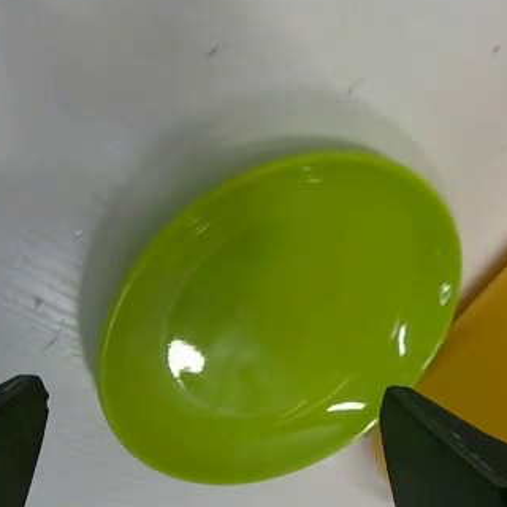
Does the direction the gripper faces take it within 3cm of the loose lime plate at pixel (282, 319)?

nope

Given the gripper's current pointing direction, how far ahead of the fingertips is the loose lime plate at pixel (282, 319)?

about 3in

